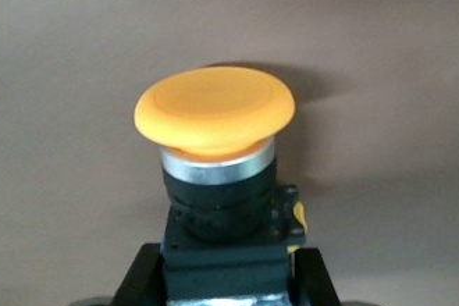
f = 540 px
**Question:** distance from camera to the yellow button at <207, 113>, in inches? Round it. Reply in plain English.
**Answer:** The camera is separated from the yellow button at <207, 113> by 5 in.

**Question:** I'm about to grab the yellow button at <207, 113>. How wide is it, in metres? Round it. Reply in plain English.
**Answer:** The span of the yellow button at <207, 113> from edge to edge is 0.04 m.

